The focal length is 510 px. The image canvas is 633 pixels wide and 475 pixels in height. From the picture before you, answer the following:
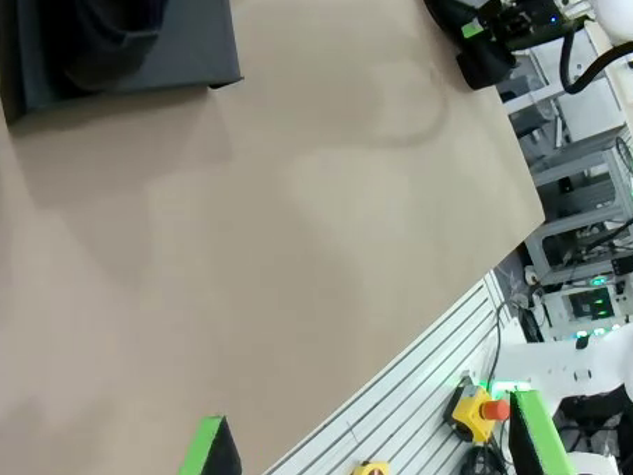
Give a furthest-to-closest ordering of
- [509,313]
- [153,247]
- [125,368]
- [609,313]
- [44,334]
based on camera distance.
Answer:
[609,313] → [509,313] → [153,247] → [125,368] → [44,334]

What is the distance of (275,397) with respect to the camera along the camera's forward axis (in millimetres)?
486

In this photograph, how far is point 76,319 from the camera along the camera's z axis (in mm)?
383

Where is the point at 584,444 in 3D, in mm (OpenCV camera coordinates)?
(1568, 1212, 2524)

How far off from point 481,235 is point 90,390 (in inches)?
25.29

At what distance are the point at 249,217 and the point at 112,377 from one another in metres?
0.21

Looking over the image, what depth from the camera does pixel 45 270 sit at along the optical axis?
0.38 metres

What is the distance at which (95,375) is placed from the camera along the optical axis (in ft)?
1.25

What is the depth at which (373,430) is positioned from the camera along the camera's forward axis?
29.08 inches

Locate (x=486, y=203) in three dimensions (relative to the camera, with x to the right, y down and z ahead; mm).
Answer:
(293, -62, 844)

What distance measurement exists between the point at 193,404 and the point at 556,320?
2.96 metres

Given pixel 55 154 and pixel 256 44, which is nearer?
pixel 55 154

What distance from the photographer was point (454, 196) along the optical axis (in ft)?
2.57

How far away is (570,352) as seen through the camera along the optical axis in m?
0.84

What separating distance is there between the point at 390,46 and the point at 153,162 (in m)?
0.47

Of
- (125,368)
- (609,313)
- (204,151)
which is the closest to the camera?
(125,368)

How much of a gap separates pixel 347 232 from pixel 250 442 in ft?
0.89

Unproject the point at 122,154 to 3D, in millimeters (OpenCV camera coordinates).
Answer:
(-179, -78, 444)

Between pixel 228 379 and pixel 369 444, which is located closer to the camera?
pixel 228 379

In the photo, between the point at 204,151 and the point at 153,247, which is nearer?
the point at 153,247

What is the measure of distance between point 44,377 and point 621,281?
291.1 cm

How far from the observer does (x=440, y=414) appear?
0.84m

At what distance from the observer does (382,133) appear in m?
0.70
